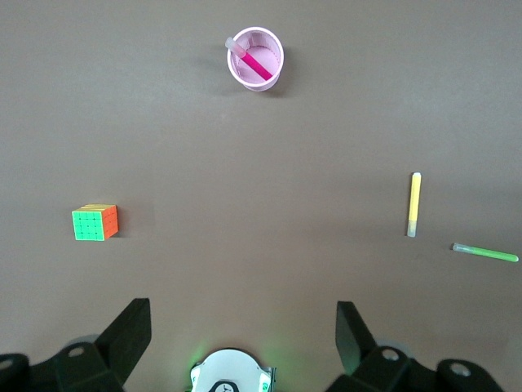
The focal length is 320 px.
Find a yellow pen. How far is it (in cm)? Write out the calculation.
Pixel: (416, 179)
Edges: (411, 237), (417, 172)
Apparent size = sqrt((417 - 411)**2 + (237 - 172)**2) = 65 px
Actual size ~ 13.2 cm
Distance = focal length * actual size / apparent size = 320 * 13.2 / 65 = 65.0 cm
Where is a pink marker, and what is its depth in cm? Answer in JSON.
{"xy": [231, 44], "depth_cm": 48.3}
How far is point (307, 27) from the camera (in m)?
0.573
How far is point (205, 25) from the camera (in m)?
0.580
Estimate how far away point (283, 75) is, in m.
0.595
